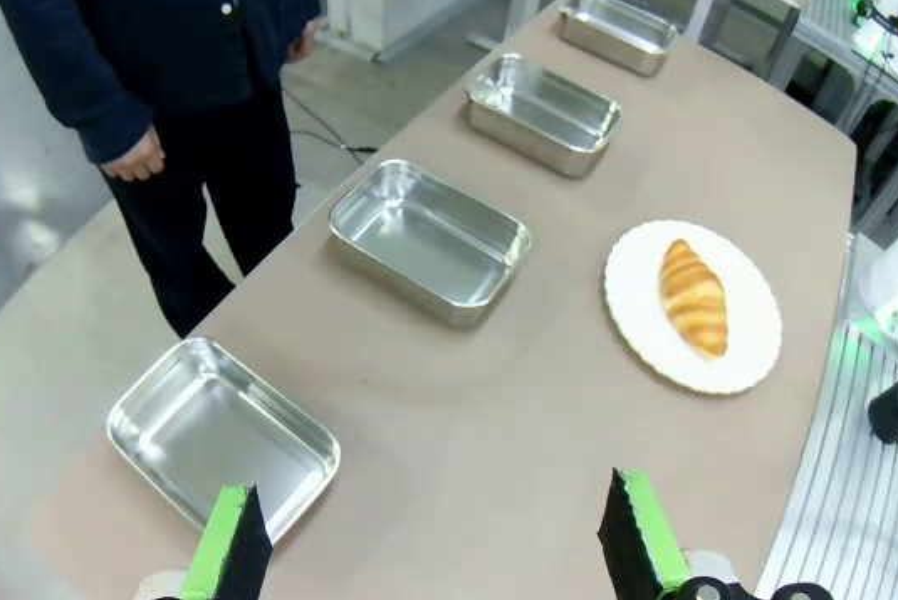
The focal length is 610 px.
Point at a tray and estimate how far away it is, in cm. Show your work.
Pixel: (224, 439)
Opposite edges: (172, 503), (272, 386)
Size in the image = sqrt((272 - 172)^2 + (503 - 386)^2) = 154 px
Real size ≈ 12.9 cm
Distance = focal length * real size / size in the image = 610 * 12.9 / 154 = 51.1 cm
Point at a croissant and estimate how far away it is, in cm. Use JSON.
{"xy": [694, 294], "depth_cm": 58.7}
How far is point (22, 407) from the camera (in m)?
1.515
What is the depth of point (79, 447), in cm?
146.4
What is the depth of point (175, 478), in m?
0.494
